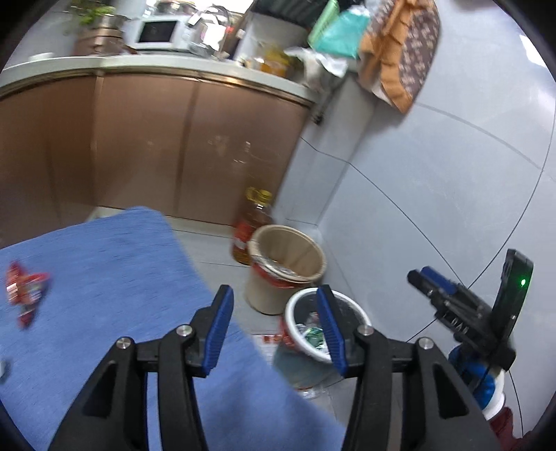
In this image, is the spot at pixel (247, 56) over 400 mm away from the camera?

Yes.

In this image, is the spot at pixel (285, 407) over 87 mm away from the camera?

Yes.

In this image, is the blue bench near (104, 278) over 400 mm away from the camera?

No.

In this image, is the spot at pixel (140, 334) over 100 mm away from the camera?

Yes.

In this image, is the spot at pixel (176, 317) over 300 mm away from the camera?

No.

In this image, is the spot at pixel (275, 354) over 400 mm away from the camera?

Yes.

